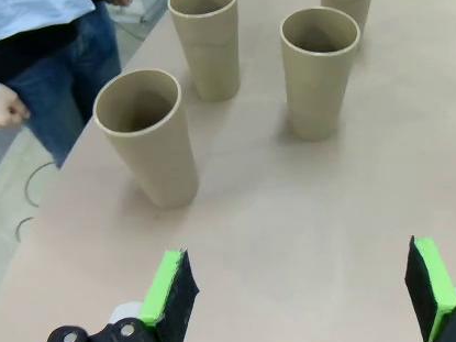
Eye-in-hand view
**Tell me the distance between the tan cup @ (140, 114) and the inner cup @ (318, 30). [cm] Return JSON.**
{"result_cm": 23}

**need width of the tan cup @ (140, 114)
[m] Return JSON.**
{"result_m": 0.07}

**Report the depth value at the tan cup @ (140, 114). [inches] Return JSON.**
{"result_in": 17}

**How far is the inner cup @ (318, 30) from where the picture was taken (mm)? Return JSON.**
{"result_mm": 467}

